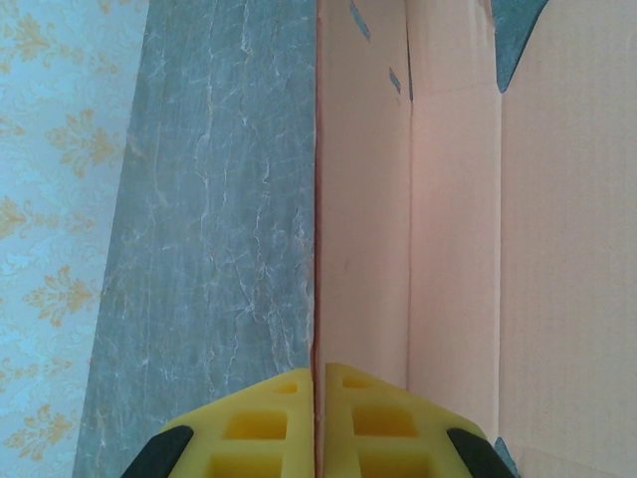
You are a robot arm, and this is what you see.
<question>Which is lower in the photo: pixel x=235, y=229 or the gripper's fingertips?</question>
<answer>In the photo, the gripper's fingertips appear lower than pixel x=235, y=229.</answer>
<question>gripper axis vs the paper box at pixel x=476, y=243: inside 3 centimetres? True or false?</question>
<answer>false</answer>
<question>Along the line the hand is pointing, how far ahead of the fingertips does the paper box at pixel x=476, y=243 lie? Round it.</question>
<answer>The paper box at pixel x=476, y=243 is 7 centimetres ahead.</answer>
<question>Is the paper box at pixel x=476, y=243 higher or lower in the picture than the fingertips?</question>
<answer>In the picture, the paper box at pixel x=476, y=243 appears higher than the fingertips.</answer>
